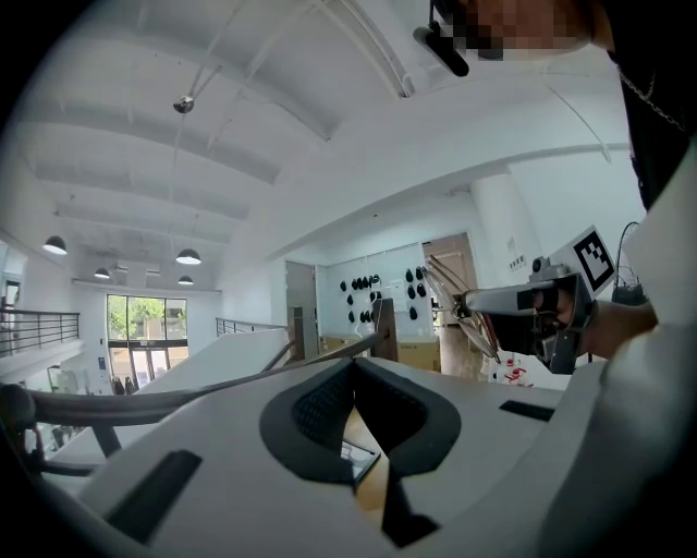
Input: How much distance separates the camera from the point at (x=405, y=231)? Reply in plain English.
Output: The range from the camera to the point at (x=405, y=231) is 3.143 m.
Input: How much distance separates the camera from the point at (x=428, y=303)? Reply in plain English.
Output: The range from the camera to the point at (x=428, y=303) is 2.753 m.
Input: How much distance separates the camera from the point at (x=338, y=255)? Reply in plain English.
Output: The range from the camera to the point at (x=338, y=255) is 4.093 m.
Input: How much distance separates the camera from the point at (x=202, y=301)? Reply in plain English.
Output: The range from the camera to the point at (x=202, y=301) is 4.902 m.
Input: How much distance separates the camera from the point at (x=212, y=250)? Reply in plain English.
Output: The range from the camera to the point at (x=212, y=250) is 4.244 m.
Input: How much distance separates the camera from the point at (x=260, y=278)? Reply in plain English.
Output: The range from the camera to the point at (x=260, y=278) is 3.172 m.
